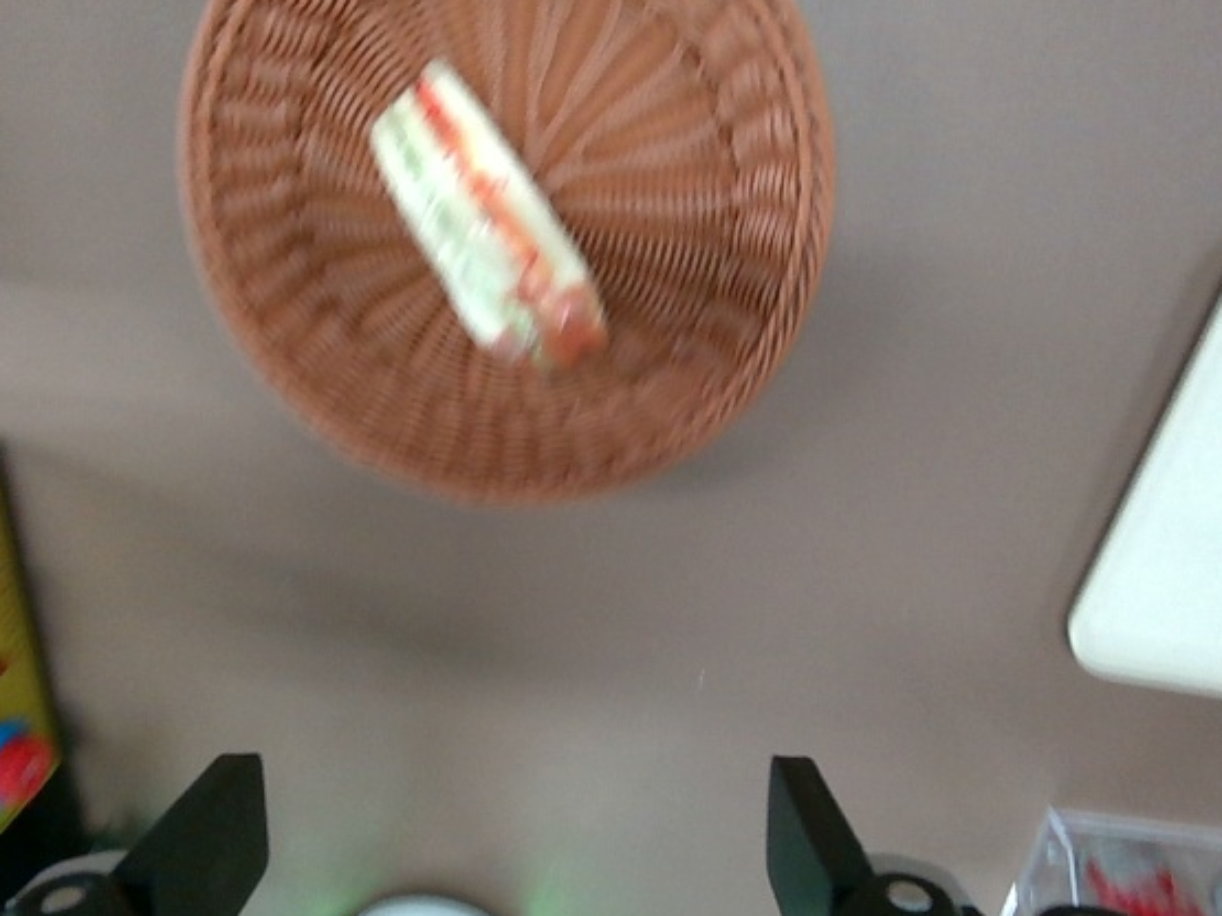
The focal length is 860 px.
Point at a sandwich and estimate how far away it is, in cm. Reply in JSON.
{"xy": [483, 216], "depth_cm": 34.4}
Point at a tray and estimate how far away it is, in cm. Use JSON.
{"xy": [1198, 549], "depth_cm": 48.8}
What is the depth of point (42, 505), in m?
0.54
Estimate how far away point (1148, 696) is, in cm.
53.8
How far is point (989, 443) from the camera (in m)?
0.47
